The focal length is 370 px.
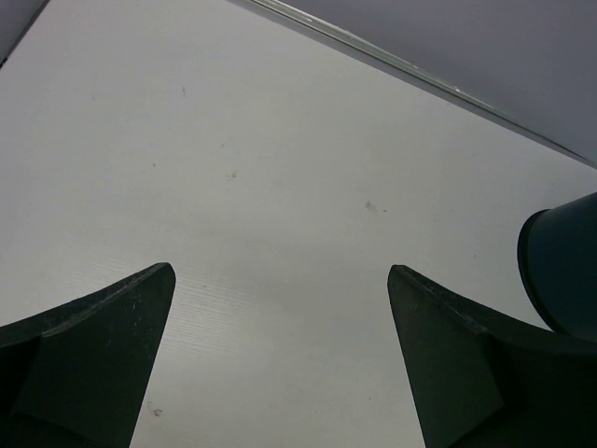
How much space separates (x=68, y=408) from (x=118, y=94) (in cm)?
45.5

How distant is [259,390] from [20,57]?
1.564 feet

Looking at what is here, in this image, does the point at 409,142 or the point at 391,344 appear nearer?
the point at 391,344

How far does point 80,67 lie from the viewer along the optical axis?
1.471 feet

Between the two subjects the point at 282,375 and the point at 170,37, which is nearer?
the point at 282,375

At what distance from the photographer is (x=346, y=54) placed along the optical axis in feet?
1.998

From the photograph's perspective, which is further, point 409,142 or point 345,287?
point 409,142

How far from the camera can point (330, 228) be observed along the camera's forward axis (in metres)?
0.479

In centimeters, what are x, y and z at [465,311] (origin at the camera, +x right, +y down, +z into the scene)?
(4.3, 2.1, 9.3)

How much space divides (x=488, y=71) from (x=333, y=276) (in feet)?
1.567

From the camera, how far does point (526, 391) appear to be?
0.060m

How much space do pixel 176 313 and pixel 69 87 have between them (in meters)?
0.303

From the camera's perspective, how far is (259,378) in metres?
0.389

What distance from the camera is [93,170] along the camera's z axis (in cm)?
41.0

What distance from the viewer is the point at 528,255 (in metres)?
0.551

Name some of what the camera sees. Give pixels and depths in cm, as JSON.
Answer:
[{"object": "bin", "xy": [564, 271], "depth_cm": 49.8}]

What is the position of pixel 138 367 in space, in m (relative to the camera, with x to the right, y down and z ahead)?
(-0.051, 0.045, 0.118)

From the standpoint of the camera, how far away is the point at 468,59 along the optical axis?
61.9 centimetres
